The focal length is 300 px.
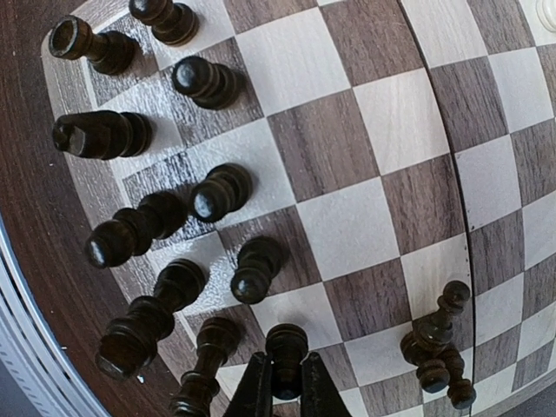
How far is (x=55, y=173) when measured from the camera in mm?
129

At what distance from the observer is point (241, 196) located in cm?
8.9

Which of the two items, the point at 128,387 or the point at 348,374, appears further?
the point at 128,387

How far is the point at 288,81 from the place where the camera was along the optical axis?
89mm

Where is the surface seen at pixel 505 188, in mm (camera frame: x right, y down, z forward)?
(86, -7, 91)

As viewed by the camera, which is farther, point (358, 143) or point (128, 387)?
point (128, 387)

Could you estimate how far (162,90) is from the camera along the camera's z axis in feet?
0.304

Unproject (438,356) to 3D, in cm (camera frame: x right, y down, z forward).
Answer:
(7.0, 6.8, 10.8)

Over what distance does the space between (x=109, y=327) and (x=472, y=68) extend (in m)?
0.141

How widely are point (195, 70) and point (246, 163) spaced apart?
3.8cm

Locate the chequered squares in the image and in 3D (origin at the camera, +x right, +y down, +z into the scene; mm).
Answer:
[347,226], at (22, 7, 99)

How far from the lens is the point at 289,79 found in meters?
0.089

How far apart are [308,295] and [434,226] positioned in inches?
2.08

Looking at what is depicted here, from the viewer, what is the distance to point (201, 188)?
7.3 centimetres

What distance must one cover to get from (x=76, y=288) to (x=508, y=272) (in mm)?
228

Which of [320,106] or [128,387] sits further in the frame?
[128,387]

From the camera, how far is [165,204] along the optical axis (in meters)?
0.094

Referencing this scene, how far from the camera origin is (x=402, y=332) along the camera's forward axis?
0.353ft
